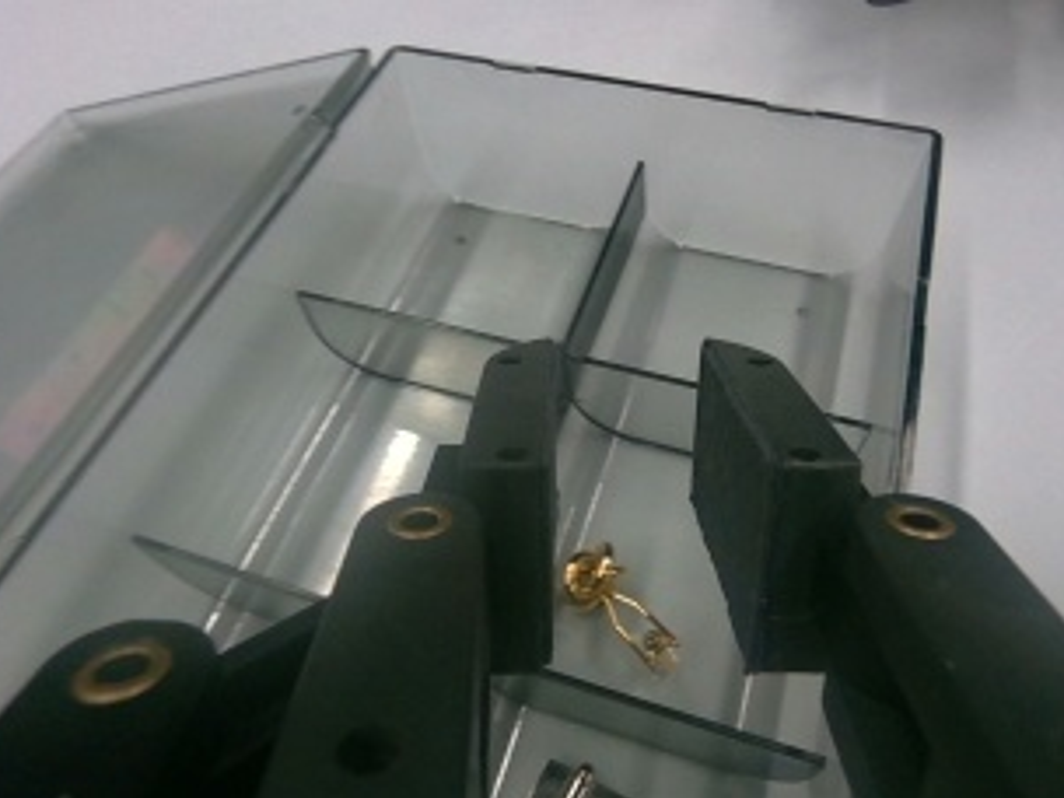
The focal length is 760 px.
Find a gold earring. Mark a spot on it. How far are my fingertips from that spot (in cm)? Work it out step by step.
Where the fingertips would meet: at (647, 463), depth: about 11.2 cm
Gold earring: at (617, 596), depth: about 14.4 cm
Ahead = object depth - fingertip depth = 14.4 - 11.2 = 3.2 cm
Right of the fingertips: about -0.2 cm
Down from the fingertips: about 2.7 cm
Distance = sqrt(ahead^2 + right^2 + down^2) = sqrt(3.2^2 + (-0.2)^2 + 2.7^2) = 4.2 cm
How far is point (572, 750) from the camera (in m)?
0.131
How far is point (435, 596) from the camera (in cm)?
6.2
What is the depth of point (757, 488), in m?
0.082
